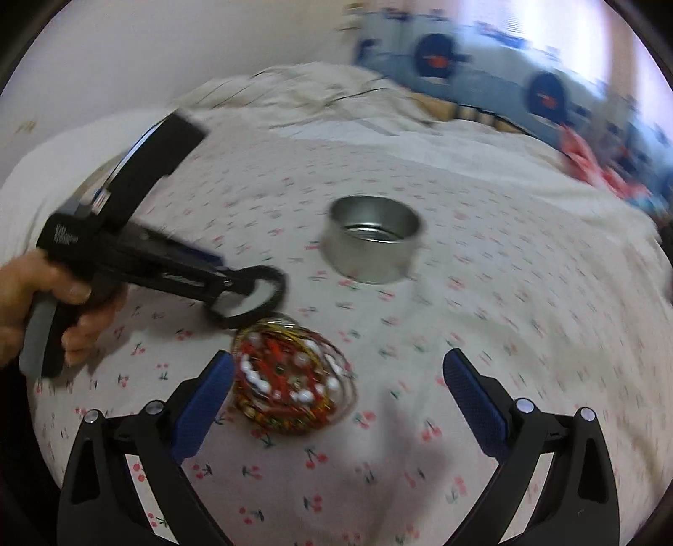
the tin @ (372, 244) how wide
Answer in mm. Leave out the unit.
88
